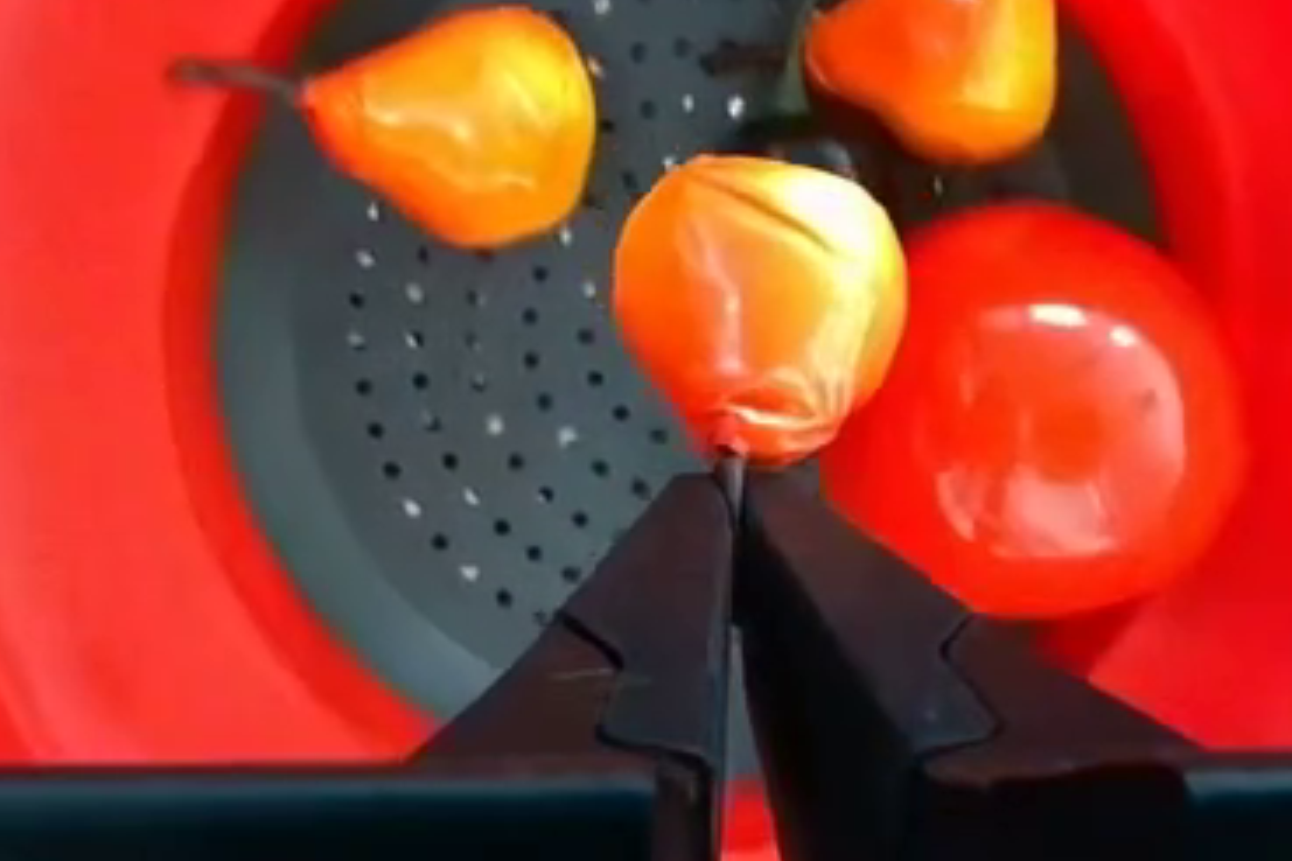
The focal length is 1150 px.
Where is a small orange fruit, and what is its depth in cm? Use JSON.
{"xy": [754, 299], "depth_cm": 10.5}
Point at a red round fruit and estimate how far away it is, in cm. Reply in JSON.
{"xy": [1052, 432], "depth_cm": 13.6}
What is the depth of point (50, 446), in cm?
12.5
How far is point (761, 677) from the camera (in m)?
0.092
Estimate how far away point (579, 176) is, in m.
0.148
